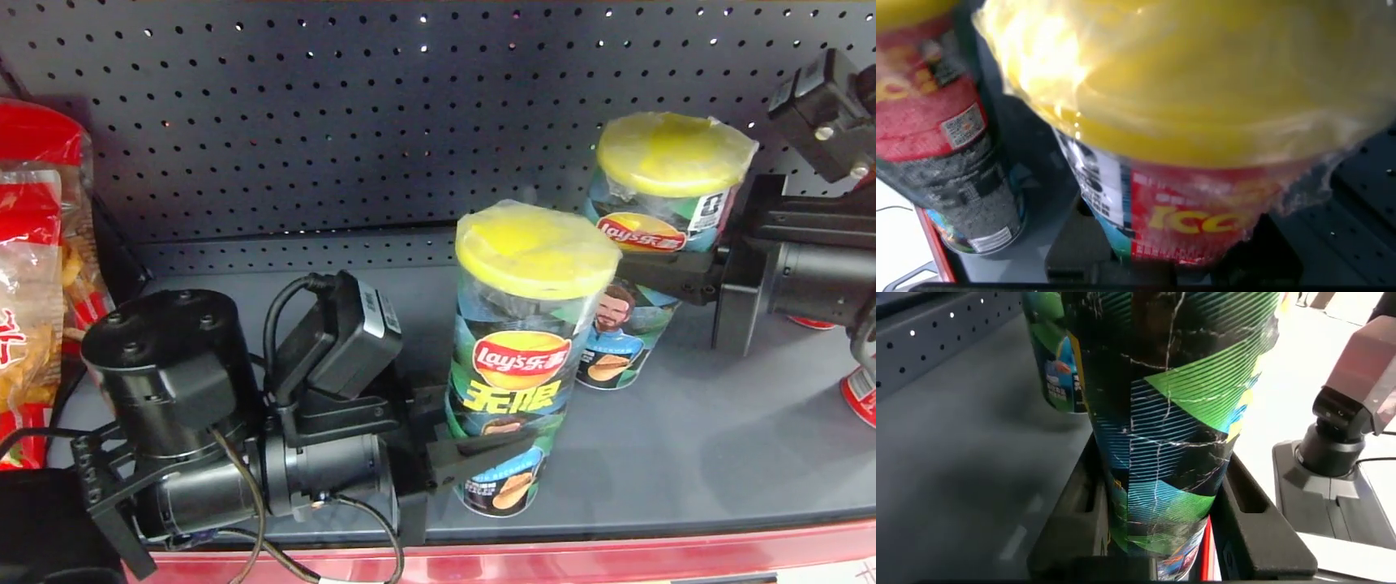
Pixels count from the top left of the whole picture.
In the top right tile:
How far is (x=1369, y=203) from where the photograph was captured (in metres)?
0.226

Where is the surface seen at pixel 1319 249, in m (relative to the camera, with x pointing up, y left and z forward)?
(-0.106, -0.189, 0.266)

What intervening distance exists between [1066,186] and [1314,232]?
0.258m

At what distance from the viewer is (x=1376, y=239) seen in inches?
9.04

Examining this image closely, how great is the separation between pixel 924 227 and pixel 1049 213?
10.3 cm

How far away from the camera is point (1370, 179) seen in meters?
0.218

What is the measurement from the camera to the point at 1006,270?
21.8 centimetres

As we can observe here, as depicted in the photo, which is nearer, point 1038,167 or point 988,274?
point 988,274

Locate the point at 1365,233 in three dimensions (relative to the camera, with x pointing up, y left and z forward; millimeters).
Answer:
(-79, -208, 234)

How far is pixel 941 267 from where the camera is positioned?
215 mm

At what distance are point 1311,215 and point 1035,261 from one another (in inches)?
10.54

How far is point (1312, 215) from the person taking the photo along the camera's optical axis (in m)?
0.265

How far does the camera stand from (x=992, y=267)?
21.8 centimetres

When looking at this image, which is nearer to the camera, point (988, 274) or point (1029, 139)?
point (988, 274)

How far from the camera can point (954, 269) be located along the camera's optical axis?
216mm

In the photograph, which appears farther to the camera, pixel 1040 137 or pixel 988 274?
pixel 1040 137
